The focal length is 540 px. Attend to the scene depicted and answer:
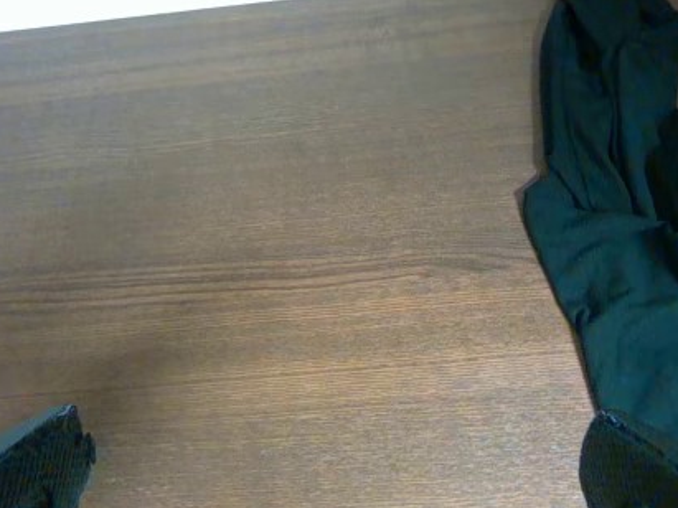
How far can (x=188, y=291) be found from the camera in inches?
17.30

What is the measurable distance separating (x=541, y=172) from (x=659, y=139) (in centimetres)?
10.5

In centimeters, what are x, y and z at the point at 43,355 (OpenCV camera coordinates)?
(-23.1, 7.9, 41.6)

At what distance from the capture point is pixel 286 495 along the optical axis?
0.35 meters

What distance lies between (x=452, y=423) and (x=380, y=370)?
6.2cm

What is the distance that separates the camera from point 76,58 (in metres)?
0.63

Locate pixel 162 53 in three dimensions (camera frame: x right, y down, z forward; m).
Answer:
(-0.208, -0.237, 0.621)

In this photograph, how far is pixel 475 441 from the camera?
36.5cm

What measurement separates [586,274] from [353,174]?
8.55 inches

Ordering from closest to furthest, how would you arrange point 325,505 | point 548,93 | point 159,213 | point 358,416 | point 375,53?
point 325,505
point 358,416
point 159,213
point 548,93
point 375,53

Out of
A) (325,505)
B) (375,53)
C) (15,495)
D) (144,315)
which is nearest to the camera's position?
(15,495)

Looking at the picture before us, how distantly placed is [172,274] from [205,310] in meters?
0.05

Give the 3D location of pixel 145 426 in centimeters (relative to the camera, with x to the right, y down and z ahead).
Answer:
(-13.7, 12.2, 38.1)

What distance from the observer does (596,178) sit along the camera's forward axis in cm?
45.7

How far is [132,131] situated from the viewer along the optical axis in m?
0.55

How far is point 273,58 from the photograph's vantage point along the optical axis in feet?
1.98

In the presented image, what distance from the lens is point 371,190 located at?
488mm

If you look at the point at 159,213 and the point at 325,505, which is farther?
the point at 159,213

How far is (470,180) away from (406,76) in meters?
0.16

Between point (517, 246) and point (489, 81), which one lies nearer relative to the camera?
point (517, 246)

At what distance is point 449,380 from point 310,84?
349 mm

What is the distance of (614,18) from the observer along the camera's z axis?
0.56 metres

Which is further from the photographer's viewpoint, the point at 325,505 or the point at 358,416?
the point at 358,416
